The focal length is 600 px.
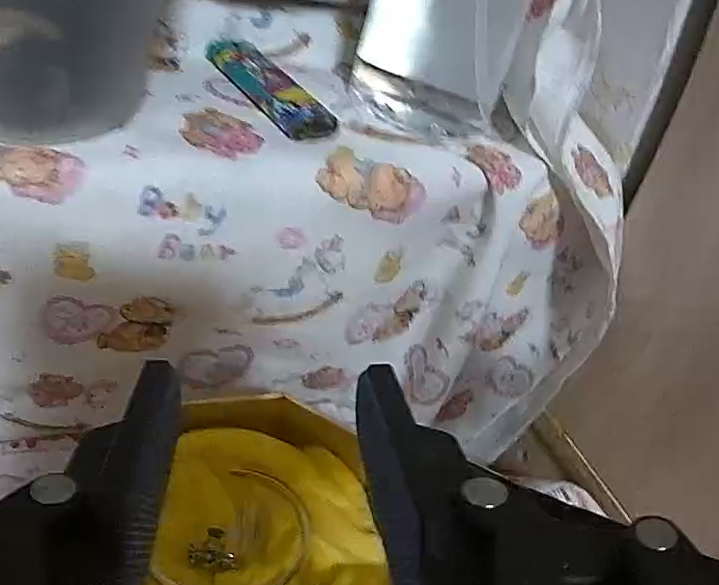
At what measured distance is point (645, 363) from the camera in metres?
0.31

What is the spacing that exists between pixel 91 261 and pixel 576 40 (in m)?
0.24

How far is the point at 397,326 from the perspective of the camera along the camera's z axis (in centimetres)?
30.0

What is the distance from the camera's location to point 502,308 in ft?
1.10

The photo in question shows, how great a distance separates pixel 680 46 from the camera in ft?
0.89

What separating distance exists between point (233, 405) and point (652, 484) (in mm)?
250

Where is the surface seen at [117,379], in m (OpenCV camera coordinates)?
(-0.100, 0.038, 0.234)

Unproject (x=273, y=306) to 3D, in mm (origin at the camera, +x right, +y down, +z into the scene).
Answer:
(-34, 5, 231)

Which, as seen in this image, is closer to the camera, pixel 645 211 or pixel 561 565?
pixel 561 565

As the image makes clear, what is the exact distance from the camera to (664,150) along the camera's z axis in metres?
0.29

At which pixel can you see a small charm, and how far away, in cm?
(210, 552), 20.6 cm

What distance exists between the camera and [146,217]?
18.1cm

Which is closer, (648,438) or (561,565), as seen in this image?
(561,565)

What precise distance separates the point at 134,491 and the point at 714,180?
29.7cm

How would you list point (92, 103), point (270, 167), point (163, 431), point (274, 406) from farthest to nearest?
1. point (274, 406)
2. point (270, 167)
3. point (92, 103)
4. point (163, 431)

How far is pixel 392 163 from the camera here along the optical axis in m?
0.23

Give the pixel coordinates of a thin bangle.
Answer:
(291, 523)

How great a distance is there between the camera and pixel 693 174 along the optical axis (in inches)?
10.81

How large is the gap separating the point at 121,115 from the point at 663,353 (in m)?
0.29
